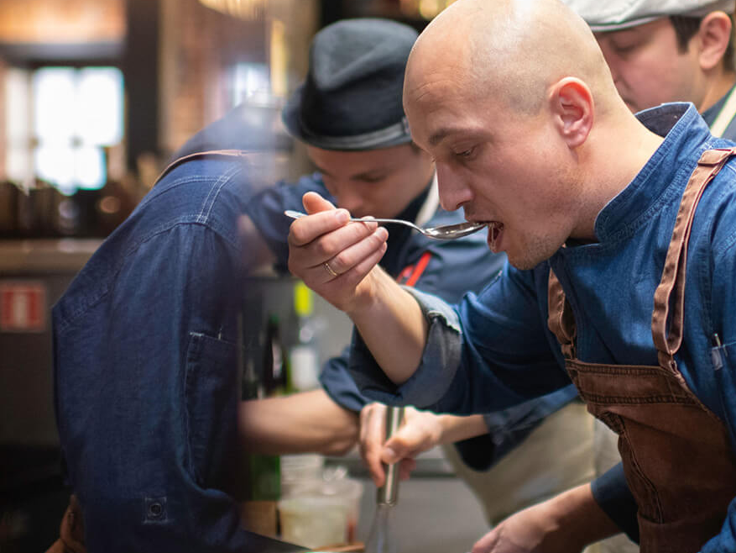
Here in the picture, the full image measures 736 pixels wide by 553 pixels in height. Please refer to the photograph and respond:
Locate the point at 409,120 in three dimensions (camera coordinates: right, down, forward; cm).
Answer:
(4, -14, 89)

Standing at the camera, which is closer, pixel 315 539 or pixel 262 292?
pixel 262 292

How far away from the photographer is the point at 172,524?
2.00 feet

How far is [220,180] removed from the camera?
0.69 meters

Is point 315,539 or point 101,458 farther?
point 315,539

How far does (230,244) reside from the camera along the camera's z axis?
69 cm

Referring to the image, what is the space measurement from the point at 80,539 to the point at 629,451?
57cm

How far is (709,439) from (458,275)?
551mm

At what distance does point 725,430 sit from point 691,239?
0.16 metres

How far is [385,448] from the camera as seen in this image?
1335 mm

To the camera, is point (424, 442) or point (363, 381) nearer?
point (363, 381)

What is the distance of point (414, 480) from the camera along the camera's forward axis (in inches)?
70.6

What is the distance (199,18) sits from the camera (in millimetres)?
631

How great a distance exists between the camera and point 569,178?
89 centimetres

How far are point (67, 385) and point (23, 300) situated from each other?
0.20ft

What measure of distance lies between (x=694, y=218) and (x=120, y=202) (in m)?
0.48

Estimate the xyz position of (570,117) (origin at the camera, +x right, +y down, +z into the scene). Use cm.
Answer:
(17, -14, 88)

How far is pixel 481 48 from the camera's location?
84cm

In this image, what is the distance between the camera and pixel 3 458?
1.89ft

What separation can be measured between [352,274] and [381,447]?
0.48 m

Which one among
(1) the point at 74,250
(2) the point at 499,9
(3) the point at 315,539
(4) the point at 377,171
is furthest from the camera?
(4) the point at 377,171

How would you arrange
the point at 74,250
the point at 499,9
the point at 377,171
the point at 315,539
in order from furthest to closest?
the point at 377,171
the point at 315,539
the point at 499,9
the point at 74,250

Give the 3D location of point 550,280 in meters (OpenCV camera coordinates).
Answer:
(0.18, 0.00, 1.04)
